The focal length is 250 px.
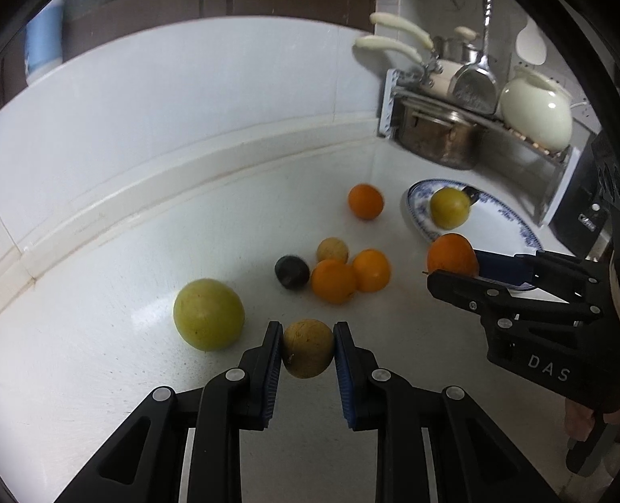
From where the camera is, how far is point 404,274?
210 millimetres

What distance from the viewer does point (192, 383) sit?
134 mm

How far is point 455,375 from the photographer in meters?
0.139

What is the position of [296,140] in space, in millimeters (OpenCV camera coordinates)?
(-21, -185, 383)

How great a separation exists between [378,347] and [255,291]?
10.4 cm

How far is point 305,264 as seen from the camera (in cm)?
18.8

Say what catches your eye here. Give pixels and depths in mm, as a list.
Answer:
- small yellow fruit (307, 348): 95 mm

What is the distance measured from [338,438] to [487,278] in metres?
0.144

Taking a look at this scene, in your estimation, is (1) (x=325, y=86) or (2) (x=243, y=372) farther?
(1) (x=325, y=86)

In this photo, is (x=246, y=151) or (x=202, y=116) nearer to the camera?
(x=202, y=116)

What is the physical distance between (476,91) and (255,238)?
17.47 inches

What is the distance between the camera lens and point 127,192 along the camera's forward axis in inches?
9.82

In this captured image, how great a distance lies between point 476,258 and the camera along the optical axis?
0.139 m

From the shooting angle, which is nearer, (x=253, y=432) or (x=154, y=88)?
(x=253, y=432)

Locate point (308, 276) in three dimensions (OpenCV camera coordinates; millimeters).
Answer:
(-1, 19, 187)

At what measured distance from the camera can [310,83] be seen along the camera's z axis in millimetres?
343

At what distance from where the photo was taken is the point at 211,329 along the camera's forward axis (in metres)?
0.133

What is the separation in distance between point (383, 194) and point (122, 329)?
1.079 feet
